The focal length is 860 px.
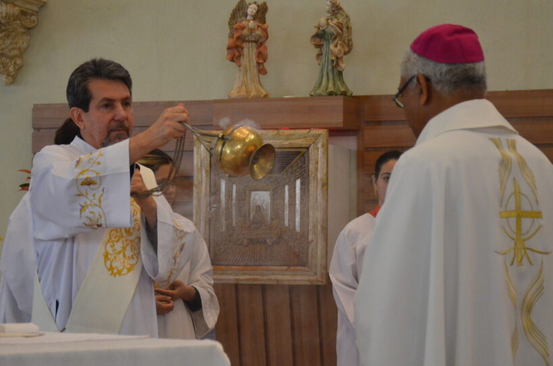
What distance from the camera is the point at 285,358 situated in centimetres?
514

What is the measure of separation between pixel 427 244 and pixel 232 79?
351cm

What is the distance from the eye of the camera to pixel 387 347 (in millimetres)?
2253

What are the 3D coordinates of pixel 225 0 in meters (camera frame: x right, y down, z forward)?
(-0.34, -1.20, 5.63)

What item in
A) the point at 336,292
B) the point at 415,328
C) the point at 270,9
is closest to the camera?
the point at 415,328

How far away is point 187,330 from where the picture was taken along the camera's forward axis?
3.62 meters

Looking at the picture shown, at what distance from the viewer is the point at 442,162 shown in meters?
2.27

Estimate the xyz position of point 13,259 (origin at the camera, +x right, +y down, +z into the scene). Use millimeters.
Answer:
(-966, 282, 3151)

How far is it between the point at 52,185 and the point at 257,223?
2.21 meters

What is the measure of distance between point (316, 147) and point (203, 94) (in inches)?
44.0

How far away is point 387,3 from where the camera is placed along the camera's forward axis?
5338 millimetres

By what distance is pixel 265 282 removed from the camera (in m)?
4.93

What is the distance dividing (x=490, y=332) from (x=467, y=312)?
3.7 inches

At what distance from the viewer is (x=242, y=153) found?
111 inches

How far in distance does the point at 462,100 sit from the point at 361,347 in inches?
29.2

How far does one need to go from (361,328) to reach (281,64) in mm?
3420

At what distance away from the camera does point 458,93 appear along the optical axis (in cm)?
243

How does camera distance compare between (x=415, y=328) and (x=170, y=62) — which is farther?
(x=170, y=62)

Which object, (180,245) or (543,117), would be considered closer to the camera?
(180,245)

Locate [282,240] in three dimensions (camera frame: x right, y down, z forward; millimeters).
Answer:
(33, 326, 4931)

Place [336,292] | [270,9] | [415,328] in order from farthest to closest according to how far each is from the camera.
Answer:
[270,9] > [336,292] > [415,328]

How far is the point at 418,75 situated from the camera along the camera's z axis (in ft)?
8.03

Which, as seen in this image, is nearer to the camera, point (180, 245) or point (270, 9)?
point (180, 245)
